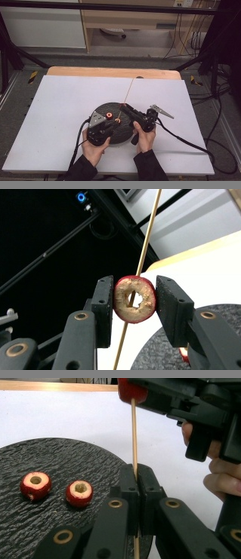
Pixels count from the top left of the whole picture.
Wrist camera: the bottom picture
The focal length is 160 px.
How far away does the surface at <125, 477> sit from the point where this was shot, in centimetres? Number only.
9.1
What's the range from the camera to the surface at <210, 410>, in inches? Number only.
5.6
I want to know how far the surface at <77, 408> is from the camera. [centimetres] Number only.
36.0
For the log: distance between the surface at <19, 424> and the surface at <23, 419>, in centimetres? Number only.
1.9
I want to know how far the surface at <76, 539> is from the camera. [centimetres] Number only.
5.5
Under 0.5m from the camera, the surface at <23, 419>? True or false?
true
